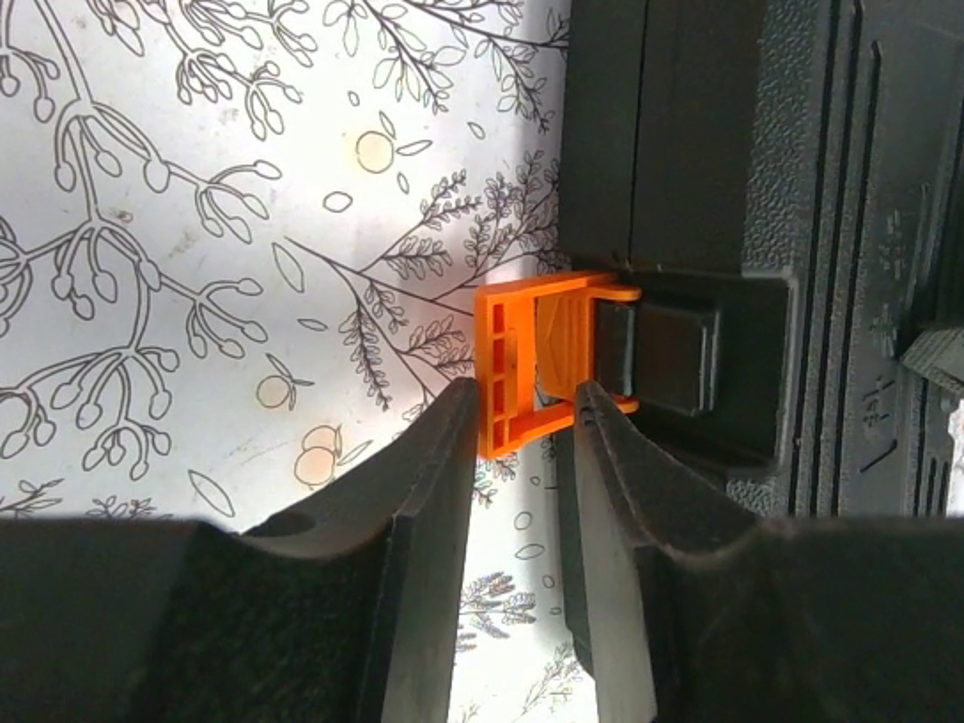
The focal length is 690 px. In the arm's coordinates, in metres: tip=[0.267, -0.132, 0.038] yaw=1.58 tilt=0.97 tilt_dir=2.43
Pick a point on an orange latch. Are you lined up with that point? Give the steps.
Orange latch: pixel (530, 341)
Spot straight below the gripper: (523, 392)
Offset right in the image ≈ 0.002 m
Offset up in the image ≈ 0.012 m
Image right, in the arm's axes = (cos(yaw), sin(yaw)) = (cos(1.58), sin(1.58)) = (-0.009, 1.000)
Image up, in the arm's axes = (-sin(yaw), cos(yaw)) = (-1.000, -0.009)
Move = offset right × image right + offset up × image up = 0.002 × (-0.009, 1.000) + 0.012 × (-1.000, -0.009) = (-0.012, 0.002) m
Goal = tip + move = (0.267, -0.132) + (-0.012, 0.002) = (0.255, -0.130) m
Length of the move = √((-0.012)² + 0.002²) = 0.012 m
Lined up (within 0.02 m)? 0.012 < 0.02, so yes
